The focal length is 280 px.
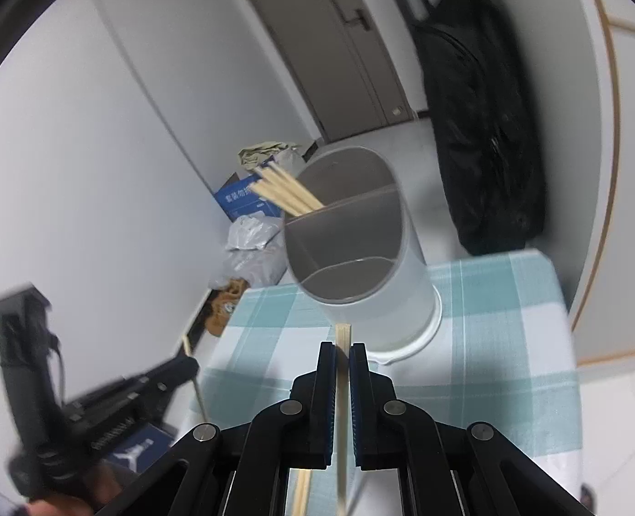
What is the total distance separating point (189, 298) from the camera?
1.184m

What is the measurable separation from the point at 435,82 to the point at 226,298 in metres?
1.057

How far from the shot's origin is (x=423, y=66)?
1.150ft

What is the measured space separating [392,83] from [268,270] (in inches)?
72.96

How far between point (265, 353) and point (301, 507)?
0.202 m

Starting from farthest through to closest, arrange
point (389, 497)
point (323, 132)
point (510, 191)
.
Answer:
point (323, 132)
point (510, 191)
point (389, 497)

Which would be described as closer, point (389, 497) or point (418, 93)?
point (389, 497)

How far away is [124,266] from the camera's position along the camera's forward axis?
0.933 metres

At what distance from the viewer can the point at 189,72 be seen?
49.83 inches

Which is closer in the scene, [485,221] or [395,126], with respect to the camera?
[485,221]

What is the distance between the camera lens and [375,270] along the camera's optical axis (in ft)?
0.682

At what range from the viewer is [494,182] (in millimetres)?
325

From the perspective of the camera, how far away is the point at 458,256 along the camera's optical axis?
0.845m

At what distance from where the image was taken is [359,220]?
0.233 metres

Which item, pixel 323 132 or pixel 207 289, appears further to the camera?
pixel 323 132

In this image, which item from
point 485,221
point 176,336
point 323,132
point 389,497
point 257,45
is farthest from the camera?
point 323,132

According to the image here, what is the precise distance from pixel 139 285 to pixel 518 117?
4.095ft

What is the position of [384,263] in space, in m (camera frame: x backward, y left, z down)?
(-0.202, -0.049, 0.004)

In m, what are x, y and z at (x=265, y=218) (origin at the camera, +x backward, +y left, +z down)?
(-1.325, 0.251, -0.190)

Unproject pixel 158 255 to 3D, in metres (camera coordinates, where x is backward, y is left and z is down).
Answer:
(-1.079, 0.690, -0.024)

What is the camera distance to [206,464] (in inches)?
1.89

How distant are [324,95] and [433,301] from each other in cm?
242.8

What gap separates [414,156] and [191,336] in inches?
60.96
